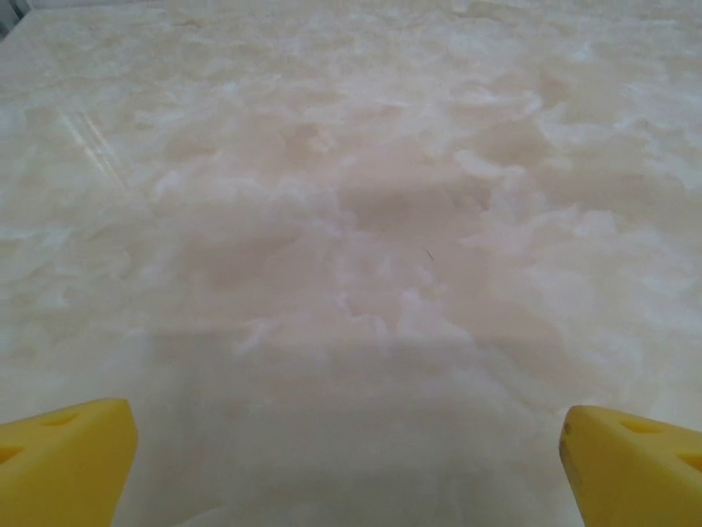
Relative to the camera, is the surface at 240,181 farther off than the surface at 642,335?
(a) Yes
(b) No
a

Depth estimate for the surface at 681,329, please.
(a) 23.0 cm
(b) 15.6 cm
b

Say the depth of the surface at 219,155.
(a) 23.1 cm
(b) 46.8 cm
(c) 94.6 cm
a

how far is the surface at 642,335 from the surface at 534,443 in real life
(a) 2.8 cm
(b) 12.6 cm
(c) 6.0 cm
c

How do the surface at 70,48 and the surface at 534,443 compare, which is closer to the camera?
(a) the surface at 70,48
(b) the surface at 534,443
b

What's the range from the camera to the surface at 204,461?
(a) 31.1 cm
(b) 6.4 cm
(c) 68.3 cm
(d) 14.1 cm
d

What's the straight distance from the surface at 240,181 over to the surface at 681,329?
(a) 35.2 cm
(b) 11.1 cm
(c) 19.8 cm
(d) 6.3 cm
c

